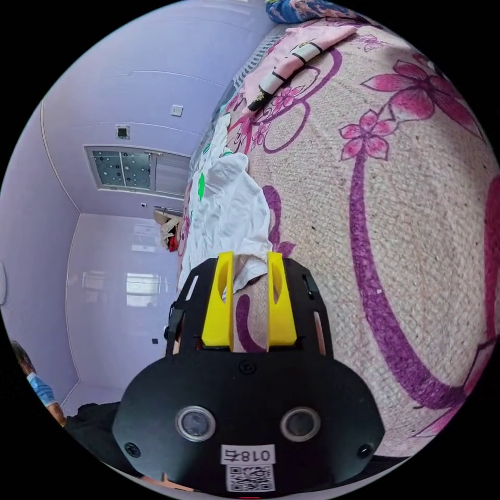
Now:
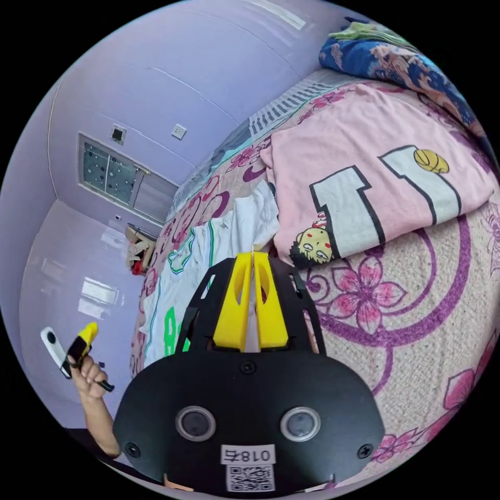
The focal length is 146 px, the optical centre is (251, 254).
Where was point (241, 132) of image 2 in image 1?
[229, 91]
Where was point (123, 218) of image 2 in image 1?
[148, 204]
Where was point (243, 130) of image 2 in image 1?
[230, 89]
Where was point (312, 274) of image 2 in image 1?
[264, 112]
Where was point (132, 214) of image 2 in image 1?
[156, 197]
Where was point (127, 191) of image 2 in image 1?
[146, 177]
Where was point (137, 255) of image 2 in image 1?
[170, 232]
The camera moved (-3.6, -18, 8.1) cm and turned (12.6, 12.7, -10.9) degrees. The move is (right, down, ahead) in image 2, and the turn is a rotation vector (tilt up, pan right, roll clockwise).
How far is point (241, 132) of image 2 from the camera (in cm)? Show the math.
Same point in image 1: (229, 91)
Lens distortion: too large to triangulate
Depth by eye ~ 49.5 cm
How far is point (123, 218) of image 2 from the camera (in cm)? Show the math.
Same point in image 1: (148, 204)
Lens distortion: too large to triangulate
Depth by eye ~ 133.1 cm
